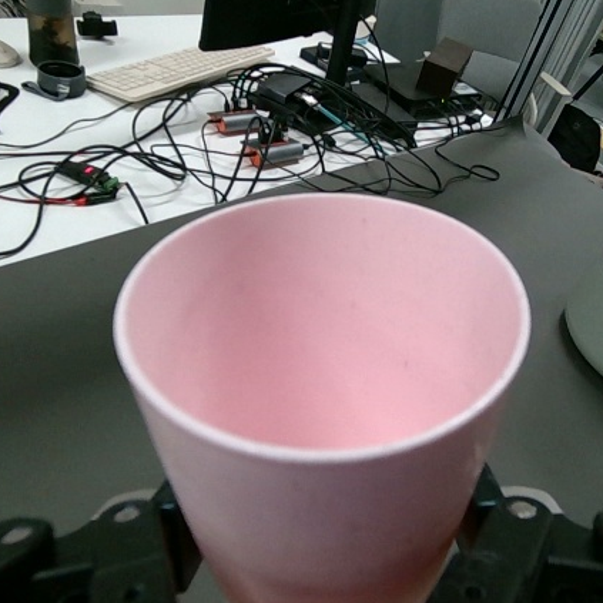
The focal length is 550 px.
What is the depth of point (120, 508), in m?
0.117
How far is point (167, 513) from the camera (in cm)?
12.2
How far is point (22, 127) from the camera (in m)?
0.841
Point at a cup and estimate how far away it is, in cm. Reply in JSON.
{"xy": [327, 378], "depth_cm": 14.6}
